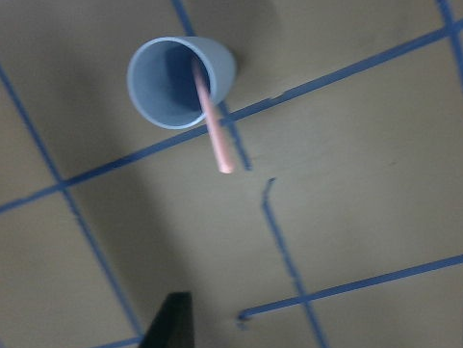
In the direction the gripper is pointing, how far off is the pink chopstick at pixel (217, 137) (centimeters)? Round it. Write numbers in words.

Nineteen centimetres.

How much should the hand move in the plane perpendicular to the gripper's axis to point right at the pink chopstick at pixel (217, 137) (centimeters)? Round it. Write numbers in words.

Seven centimetres to the left; four centimetres up.

